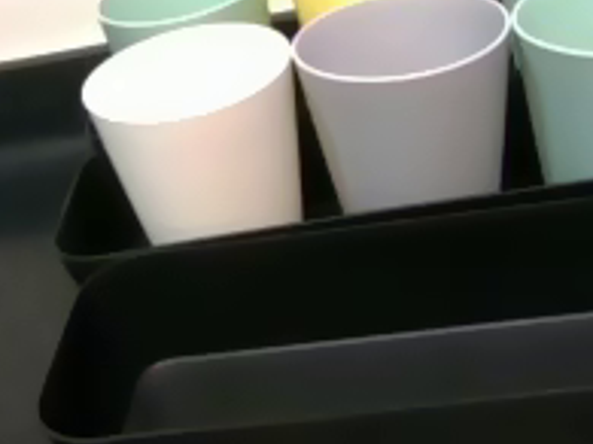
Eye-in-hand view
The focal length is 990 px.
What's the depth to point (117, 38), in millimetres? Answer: The depth is 417 mm.
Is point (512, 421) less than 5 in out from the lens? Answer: no
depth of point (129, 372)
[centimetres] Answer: It's about 34 cm away.
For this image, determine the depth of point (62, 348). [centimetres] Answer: The camera is 30 cm from point (62, 348).
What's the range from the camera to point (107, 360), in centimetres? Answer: It's about 33 cm away.
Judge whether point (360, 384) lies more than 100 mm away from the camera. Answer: yes
